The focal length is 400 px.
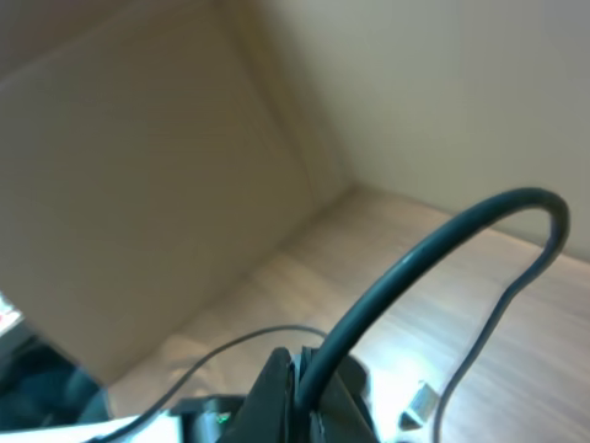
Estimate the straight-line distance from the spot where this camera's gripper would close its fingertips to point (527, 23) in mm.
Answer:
524

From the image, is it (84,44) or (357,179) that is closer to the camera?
(84,44)

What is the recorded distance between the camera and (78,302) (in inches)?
32.90

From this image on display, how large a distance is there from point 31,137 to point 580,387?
947 mm

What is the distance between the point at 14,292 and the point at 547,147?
96.2 centimetres

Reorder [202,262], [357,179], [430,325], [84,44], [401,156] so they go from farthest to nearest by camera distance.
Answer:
[357,179]
[202,262]
[401,156]
[84,44]
[430,325]

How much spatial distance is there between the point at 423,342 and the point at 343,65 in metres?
0.54

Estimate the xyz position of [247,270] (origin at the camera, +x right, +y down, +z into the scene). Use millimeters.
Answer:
(-116, 121, 995)

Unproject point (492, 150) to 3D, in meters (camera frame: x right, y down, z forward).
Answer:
(0.318, -0.113, 0.632)

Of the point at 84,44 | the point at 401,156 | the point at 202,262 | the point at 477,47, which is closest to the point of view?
the point at 477,47

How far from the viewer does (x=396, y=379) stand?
2.013 ft

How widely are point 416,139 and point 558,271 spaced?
13.18 inches

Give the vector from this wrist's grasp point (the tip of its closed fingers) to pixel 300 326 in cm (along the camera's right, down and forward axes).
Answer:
(1.0, 17.2, 69.0)

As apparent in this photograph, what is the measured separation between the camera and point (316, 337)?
74.5 centimetres

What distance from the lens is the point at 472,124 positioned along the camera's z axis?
2.066ft

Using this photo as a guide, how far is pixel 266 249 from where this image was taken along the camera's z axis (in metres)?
1.00

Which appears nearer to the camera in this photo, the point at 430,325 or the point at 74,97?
the point at 430,325

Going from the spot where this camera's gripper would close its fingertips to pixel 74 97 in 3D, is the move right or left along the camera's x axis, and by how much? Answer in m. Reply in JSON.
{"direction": "left", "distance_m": 0.410}

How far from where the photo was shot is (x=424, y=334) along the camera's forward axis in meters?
0.65

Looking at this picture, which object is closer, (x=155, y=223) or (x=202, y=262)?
(x=155, y=223)

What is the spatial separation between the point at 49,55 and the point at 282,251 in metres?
0.62

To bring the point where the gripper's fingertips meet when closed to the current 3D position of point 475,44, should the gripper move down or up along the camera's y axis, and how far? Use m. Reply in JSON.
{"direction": "up", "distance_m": 0.272}

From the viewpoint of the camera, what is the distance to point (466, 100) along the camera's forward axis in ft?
1.99

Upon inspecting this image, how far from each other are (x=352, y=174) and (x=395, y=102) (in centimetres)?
34.1

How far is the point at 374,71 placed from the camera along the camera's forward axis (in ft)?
2.40

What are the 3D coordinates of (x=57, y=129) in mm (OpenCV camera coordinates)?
(-441, -170, 742)

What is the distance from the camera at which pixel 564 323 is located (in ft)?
1.84
